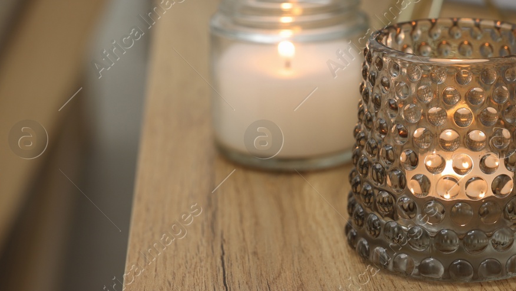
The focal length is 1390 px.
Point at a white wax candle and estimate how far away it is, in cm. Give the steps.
Location: (288, 95)
Edges: (219, 91), (358, 98)
Size in the image = sqrt((358 - 219)^2 + (98 - 91)^2) = 139 px
Actual size: about 5.5 cm
Distance = focal length * actual size / size in the image = 1390 * 5.5 / 139 = 55.0 cm
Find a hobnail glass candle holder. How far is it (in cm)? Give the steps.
Location: (457, 152)
Edges: (455, 281), (461, 18)
Size in the image = sqrt((461 - 455)^2 + (281 - 18)^2) = 263 px
Actual size: about 8.5 cm
Distance = focal length * actual size / size in the image = 1390 * 8.5 / 263 = 44.9 cm
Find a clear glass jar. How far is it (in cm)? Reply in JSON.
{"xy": [287, 70], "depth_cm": 54.6}
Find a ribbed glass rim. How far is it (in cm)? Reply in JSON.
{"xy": [480, 23], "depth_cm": 49.4}
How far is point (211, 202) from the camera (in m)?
0.513
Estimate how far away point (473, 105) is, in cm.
44.9
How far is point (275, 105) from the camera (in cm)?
54.0
